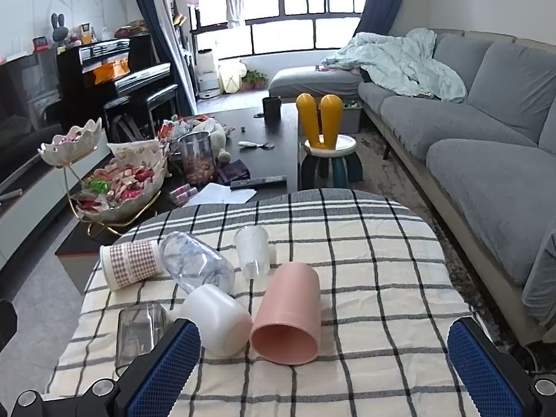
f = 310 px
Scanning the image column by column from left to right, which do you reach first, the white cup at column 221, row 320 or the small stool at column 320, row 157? The white cup.
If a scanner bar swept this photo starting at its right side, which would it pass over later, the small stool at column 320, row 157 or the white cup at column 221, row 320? The white cup.
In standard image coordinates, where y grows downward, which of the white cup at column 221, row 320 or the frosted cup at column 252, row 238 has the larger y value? The white cup.
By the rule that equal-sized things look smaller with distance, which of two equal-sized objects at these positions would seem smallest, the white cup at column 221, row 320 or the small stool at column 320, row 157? The small stool.
